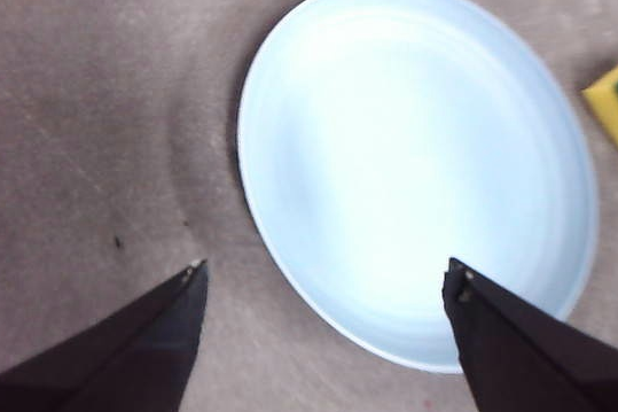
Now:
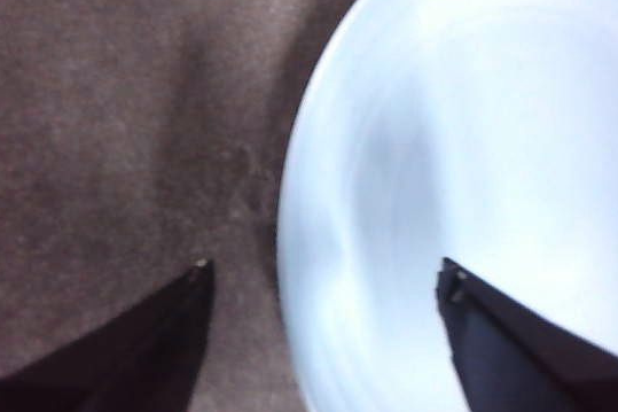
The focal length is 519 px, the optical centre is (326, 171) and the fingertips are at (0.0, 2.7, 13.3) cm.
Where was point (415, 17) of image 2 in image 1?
[305, 49]
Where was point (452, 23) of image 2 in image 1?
[329, 54]
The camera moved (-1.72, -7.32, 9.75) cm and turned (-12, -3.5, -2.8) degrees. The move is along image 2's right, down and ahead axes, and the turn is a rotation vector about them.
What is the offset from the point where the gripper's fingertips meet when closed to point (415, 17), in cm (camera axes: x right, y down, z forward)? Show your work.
Match in image 1: (305, 49)
Lens distortion: small
With the camera's turn undone = (305, 49) rotated by (12, 3.5, 2.8) degrees = (346, -74)
Parallax in y = -74 - 17 = -91 px
Pixels from centre = -74 - 171 = -245 px
Depth = (focal length · move down - pixels from centre · move ahead) / parallax = (519 · (-7.32) - (-245) · 9.75) / (-91) = (-3799.08 - (-2388.75)) / (-91) = -1410.33 / (-91) = 15.5 cm
Right of the camera = (x - centre x) · depth / focal length = (415 - 326) · 15.5 / 519 = 2.7 cm
Down from the camera = (y - centre y) · depth / focal length = (17 - 171) · 15.5 / 519 = -4.6 cm
Offset = (right, down, depth) - fingertips = (2.7, -4.6, 15.5) - (0.0, 2.7, 13.3) = (2.7, -7.3, 2.2) cm
Between the fingers? no
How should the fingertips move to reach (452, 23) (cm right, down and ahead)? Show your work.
Match in image 1: (329, 54)
Lens distortion: small
With the camera's turn undone = (329, 54) rotated by (12, 3.5, 2.8) degrees = (371, -67)
Parallax in y = -67 - 23 = -90 px
Pixels from centre = -67 - 171 = -238 px
Depth = (focal length · move down - pixels from centre · move ahead) / parallax = (519 · (-7.32) - (-238) · 9.75) / (-90) = (-3799.08 - (-2320.5)) / (-90) = -1478.58 / (-90) = 16.4 cm
Right of the camera = (x - centre x) · depth / focal length = (452 - 326) · 16.4 / 519 = 4.0 cm
Down from the camera = (y - centre y) · depth / focal length = (23 - 171) · 16.4 / 519 = -4.7 cm
Offset = (right, down, depth) - fingertips = (4.0, -4.7, 16.4) - (0.0, 2.7, 13.3) = (4.0, -7.4, 3.1) cm
Between the fingers? no
